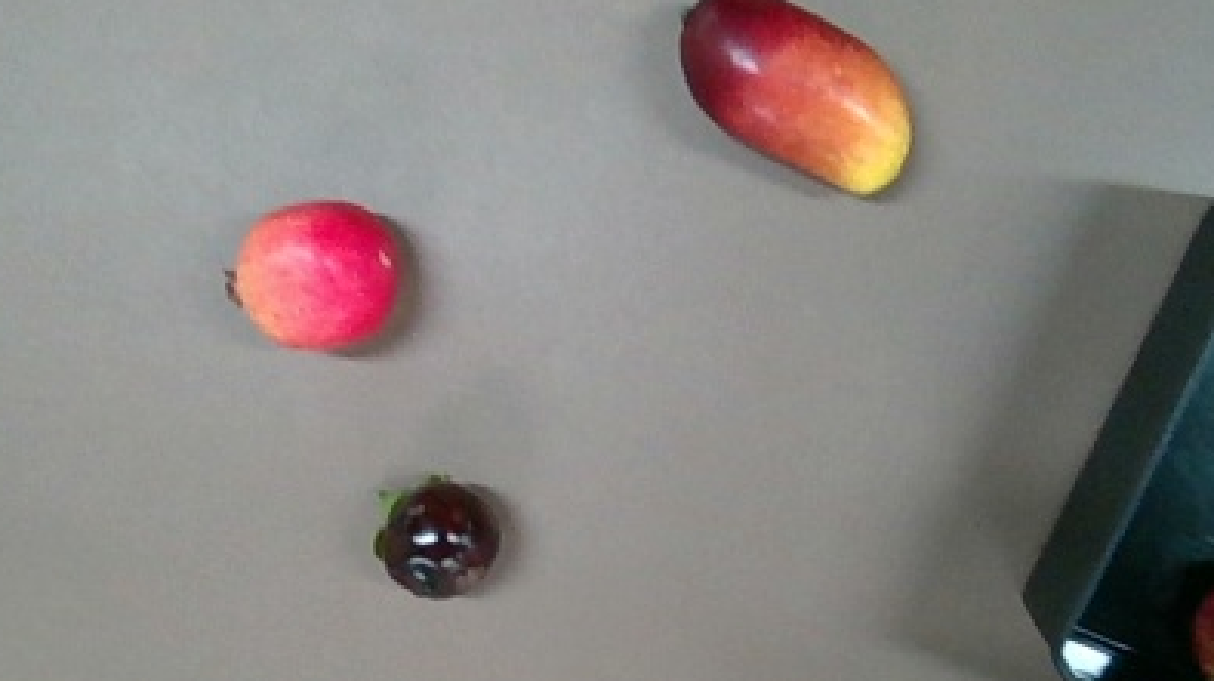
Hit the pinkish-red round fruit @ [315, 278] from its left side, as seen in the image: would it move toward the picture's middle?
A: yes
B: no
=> A
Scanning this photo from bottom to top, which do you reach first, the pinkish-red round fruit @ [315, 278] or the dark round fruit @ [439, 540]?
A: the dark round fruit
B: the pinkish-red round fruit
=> A
